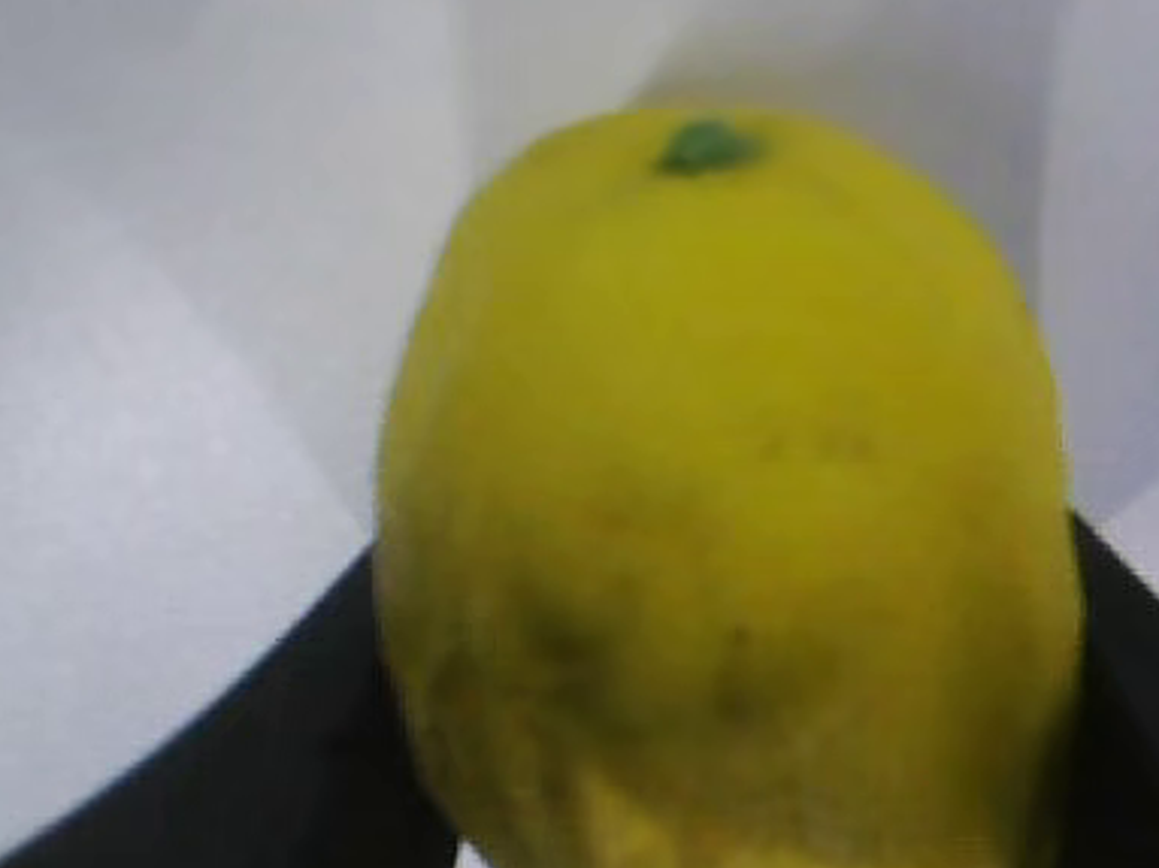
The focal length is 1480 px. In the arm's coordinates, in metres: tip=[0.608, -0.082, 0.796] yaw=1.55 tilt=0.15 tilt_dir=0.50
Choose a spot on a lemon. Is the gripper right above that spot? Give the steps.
Lemon: at (730, 564)
Spot straight below the gripper: (727, 606)
Error right in the picture ≈ -0.003 m
Error up in the picture ≈ 0.030 m
Picture right, in the arm's axes = (cos(yaw), sin(yaw)) = (cos(1.55), sin(1.55)) = (0.021, 1.000)
Picture up, in the arm's axes = (-sin(yaw), cos(yaw)) = (-1.000, 0.021)
Move = error right × picture right + error up × picture up = -0.003 × (0.021, 1.000) + 0.030 × (-1.000, 0.021) = (-0.030, -0.002) m
New position = tip + move = (0.608, -0.082) + (-0.030, -0.002) = (0.578, -0.084) m
Distance to move = √((-0.030)² + (-0.002)²) = 0.030 m
Lined up (within 0.02 m)? 0.030 ≥ 0.02, so no
